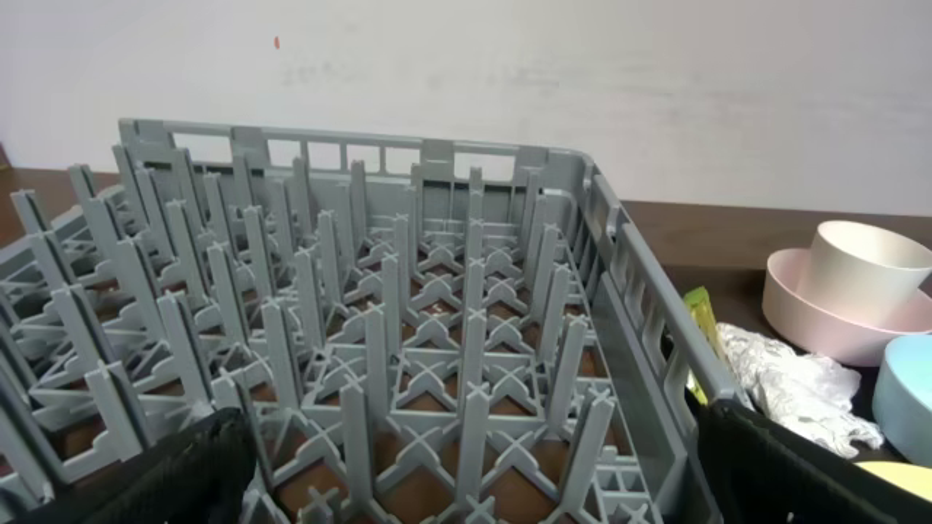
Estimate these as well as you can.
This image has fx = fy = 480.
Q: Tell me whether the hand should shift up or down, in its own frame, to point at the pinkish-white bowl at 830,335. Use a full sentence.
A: For pointing at the pinkish-white bowl at 830,335, the required vertical shift in the end effector's frame is down.
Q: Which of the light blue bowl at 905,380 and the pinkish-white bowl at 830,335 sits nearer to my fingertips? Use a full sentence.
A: Between the light blue bowl at 905,380 and the pinkish-white bowl at 830,335, the closer to the fingers is the light blue bowl.
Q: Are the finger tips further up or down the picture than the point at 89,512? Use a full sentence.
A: In the picture, the finger tips appear further up.
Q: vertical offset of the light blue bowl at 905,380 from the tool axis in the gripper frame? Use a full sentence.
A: The TCP, moving up or down in the tool frame to center on the light blue bowl at 905,380, needs to go 11.3 cm down.
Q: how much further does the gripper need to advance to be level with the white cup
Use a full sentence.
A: Moving straight along its axis, the tool tip reaches the level of the white cup after 22.2 cm.
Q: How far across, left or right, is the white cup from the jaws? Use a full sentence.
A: Taken left-right from the claw, the white cup is located 28.0 cm right.
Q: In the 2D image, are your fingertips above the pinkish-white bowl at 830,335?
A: No.
